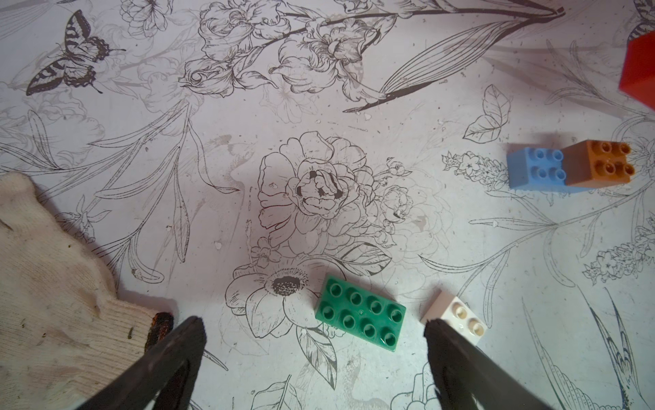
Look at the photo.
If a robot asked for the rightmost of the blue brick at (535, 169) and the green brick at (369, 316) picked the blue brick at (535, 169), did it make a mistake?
No.

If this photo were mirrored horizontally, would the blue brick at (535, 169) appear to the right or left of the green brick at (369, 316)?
Left.

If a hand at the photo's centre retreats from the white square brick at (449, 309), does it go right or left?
Left.

